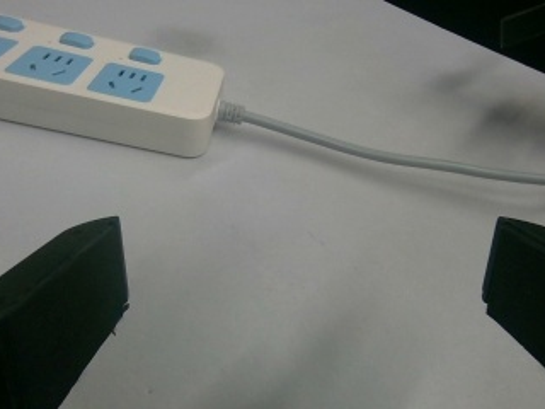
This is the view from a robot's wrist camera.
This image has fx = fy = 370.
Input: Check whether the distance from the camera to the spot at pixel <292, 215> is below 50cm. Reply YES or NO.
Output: YES
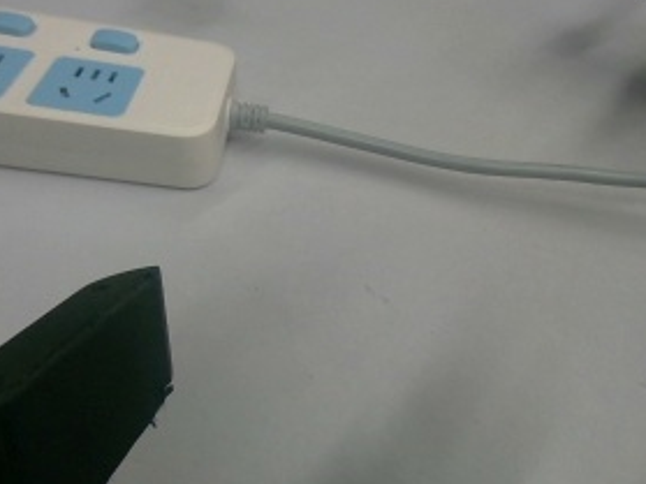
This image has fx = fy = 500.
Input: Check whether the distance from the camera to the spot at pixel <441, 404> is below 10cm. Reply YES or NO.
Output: NO
